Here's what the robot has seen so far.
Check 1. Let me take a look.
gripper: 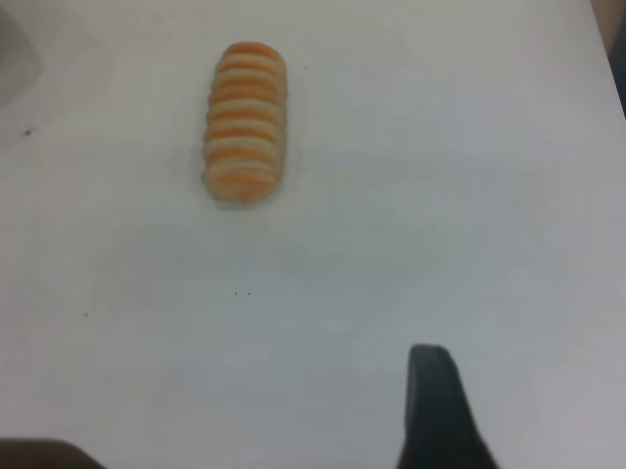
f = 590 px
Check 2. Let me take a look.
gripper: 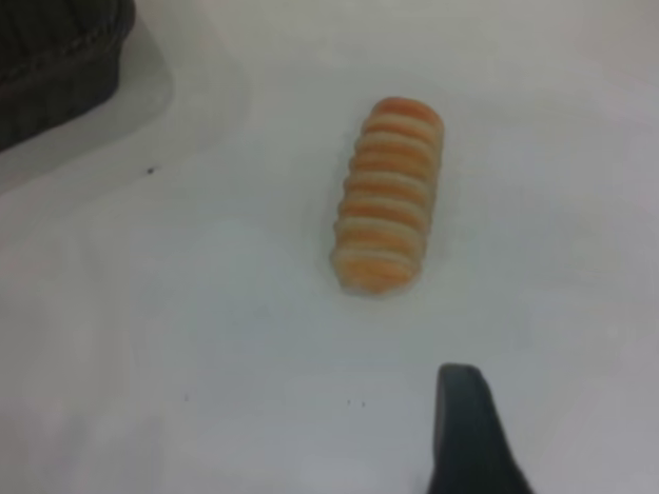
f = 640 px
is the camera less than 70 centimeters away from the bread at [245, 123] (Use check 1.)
yes

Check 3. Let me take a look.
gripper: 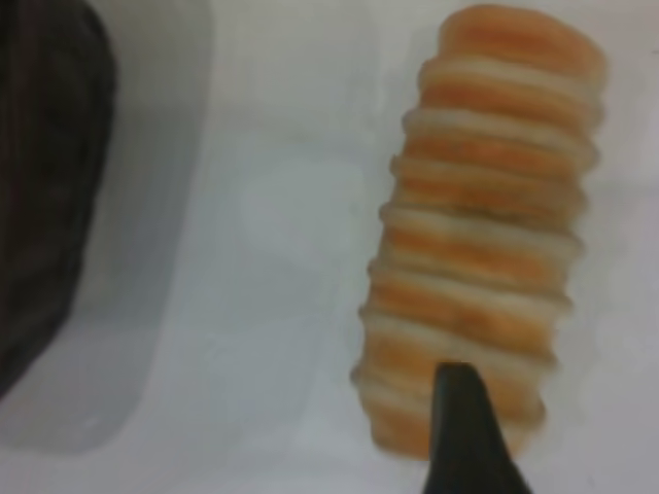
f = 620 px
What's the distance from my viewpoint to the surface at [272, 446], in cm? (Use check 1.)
39.9

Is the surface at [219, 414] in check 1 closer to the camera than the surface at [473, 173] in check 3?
no

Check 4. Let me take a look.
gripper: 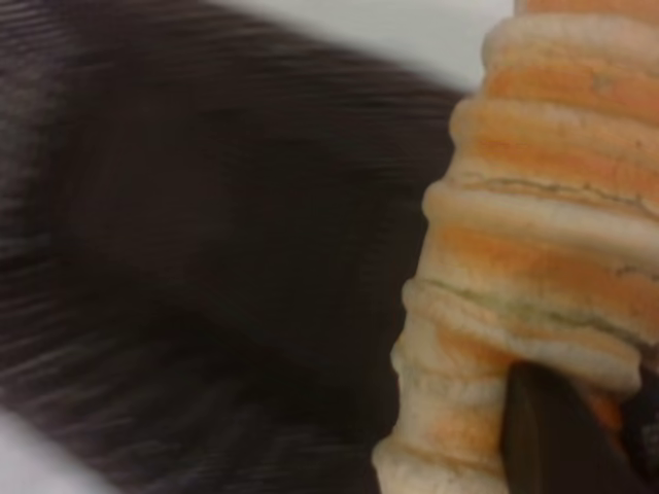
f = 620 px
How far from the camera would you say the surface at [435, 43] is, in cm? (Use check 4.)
30.7

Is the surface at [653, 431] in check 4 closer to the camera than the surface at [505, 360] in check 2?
yes

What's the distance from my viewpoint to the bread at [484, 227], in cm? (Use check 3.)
18.5

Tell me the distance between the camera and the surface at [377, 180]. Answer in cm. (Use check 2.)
43.2

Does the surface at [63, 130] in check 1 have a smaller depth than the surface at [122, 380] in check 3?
no

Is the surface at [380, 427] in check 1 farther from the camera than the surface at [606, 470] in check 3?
yes

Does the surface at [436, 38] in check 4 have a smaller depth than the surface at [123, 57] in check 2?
yes

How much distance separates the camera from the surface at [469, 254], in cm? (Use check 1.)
46.6

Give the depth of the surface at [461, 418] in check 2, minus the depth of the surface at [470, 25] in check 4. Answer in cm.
-20.0

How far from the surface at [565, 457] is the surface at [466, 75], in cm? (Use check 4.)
23.7

